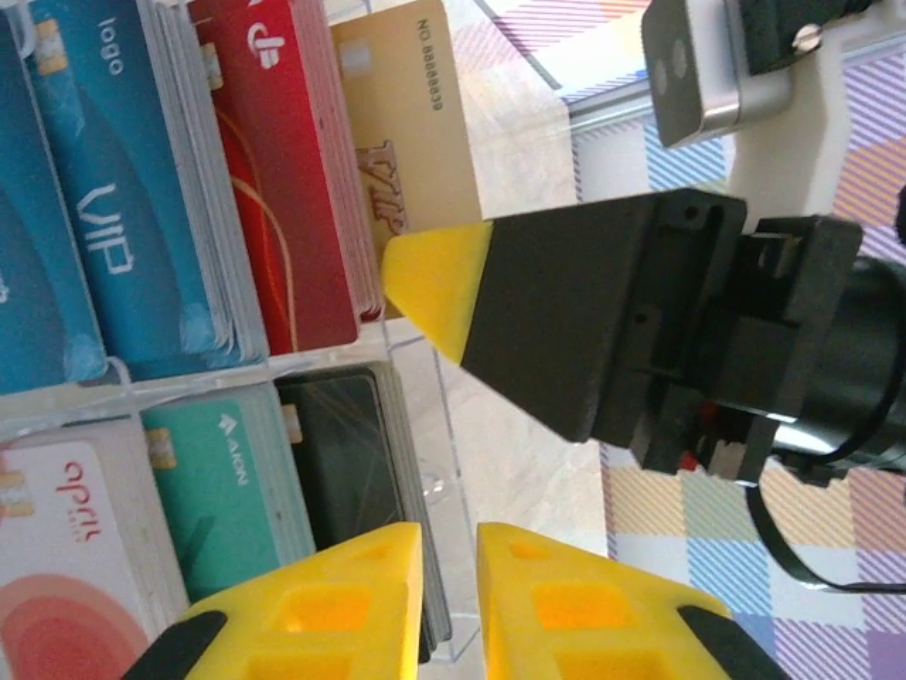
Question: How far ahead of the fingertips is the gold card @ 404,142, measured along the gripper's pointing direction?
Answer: 99mm

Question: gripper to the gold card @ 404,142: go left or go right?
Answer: Left

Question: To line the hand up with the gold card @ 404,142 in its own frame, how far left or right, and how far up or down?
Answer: 12mm to the left; 54mm up

